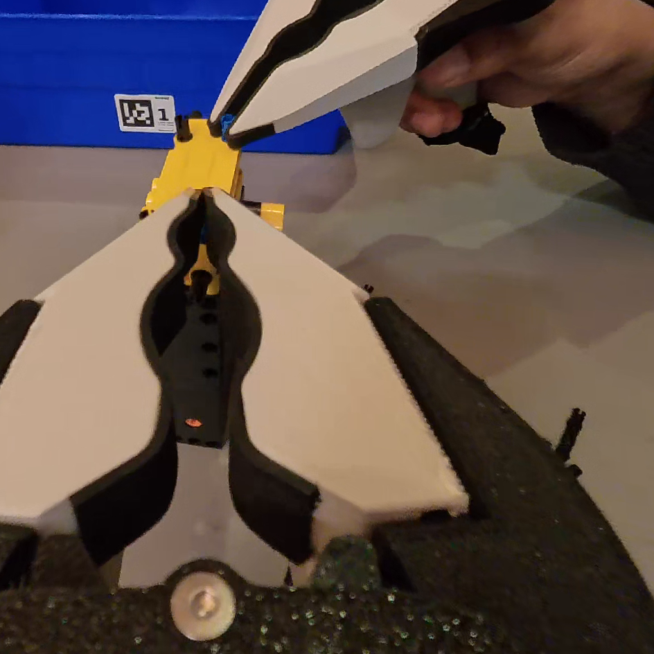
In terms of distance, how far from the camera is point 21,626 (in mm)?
50

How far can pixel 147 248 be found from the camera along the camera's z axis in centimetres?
10.2

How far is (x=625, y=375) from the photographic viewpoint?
0.308 m

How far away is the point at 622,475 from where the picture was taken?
276 mm

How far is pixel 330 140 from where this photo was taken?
37.9 cm

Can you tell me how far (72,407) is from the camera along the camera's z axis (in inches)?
2.85

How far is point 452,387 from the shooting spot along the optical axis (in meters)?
0.087

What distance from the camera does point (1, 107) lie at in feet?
1.083

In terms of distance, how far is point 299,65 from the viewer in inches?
6.74
